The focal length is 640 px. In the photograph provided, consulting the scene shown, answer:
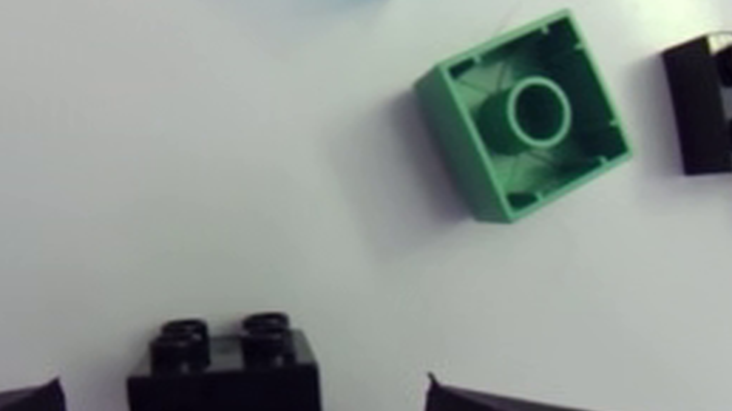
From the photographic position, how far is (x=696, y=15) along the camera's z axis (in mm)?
150

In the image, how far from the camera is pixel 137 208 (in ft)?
0.412

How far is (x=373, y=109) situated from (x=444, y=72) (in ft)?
0.084

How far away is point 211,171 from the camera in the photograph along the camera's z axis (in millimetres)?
128

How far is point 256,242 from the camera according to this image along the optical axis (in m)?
0.130

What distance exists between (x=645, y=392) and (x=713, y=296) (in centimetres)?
3.1

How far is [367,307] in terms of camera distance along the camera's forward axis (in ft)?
0.439

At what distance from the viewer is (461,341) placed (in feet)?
0.451

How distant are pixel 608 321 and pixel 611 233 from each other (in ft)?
0.067

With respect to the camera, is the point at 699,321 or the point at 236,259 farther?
the point at 699,321

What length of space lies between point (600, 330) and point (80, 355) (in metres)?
0.117

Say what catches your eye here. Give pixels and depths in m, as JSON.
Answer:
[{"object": "small black duplo brick", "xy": [225, 395], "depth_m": 0.097}, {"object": "green brick", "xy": [526, 114], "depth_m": 0.125}]

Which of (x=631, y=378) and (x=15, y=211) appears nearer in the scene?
(x=15, y=211)

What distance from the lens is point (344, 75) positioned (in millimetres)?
133

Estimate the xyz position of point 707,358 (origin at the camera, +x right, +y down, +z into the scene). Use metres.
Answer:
(0.092, 0.038, 0.150)

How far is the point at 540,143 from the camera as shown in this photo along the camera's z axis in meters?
0.117

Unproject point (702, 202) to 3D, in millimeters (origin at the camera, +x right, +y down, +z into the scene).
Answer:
(87, -2, 149)
